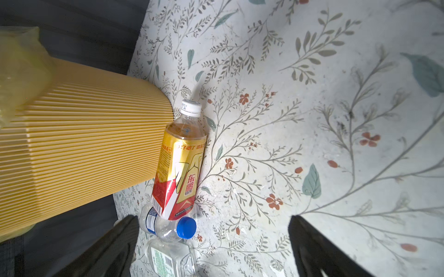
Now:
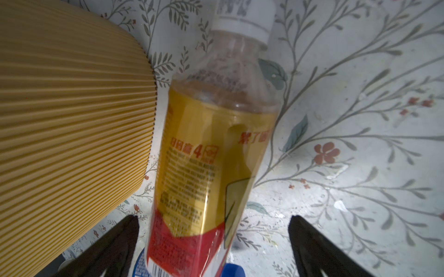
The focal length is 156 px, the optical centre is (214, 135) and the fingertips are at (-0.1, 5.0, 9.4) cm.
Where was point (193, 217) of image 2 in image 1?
[165, 174]
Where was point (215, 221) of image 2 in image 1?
[172, 176]
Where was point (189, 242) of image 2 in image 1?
[163, 184]
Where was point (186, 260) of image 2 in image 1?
[162, 193]
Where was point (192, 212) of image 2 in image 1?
[165, 171]
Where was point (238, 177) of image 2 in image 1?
[182, 161]
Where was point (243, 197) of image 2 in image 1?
[185, 170]
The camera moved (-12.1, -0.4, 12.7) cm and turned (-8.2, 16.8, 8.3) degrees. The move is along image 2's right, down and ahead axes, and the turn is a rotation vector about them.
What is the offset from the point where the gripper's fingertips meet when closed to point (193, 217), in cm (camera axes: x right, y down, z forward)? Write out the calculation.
Match in image 1: (165, 174)
Lens distortion: small
Without the rotation = (165, 174) rotated by (8.2, -16.8, -8.3) degrees = (116, 166)
Shift in x = 116 - 193 = -77 px
Pixels from centre = 116 - 214 = -98 px
Depth = (focal length * move right - pixels from centre * move ahead) / shift = (156 * (-12.1) - (-98) * 12.7) / (-77) = (-1887.6 - (-1244.6)) / (-77) = -643 / (-77) = 8.4 cm
Right of the camera ~ -1.1 cm
Down from the camera ~ 4.2 cm
Offset = (right, down, depth) - fingertips = (-1.1, 4.2, 8.4) - (-0.1, 5.0, 9.4) = (-1.0, -0.8, -1.0) cm
Would the fingertips close on that exact spot? maybe
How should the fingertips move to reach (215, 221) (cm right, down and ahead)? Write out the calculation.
Match in image 1: (172, 176)
Lens distortion: small
Without the rotation = (172, 176) rotated by (8.2, -16.8, -8.3) degrees = (125, 166)
Shift in x = 125 - 215 = -90 px
Pixels from centre = 125 - 214 = -89 px
Depth = (focal length * move right - pixels from centre * move ahead) / shift = (156 * (-12.1) - (-89) * 12.7) / (-90) = (-1887.6 - (-1130.3)) / (-90) = -757.3 / (-90) = 8.4 cm
Right of the camera ~ 0.1 cm
Down from the camera ~ 4.4 cm
Offset = (right, down, depth) - fingertips = (0.1, 4.4, 8.4) - (-0.1, 5.0, 9.4) = (0.2, -0.6, -1.0) cm
Would the fingertips close on that exact spot? maybe
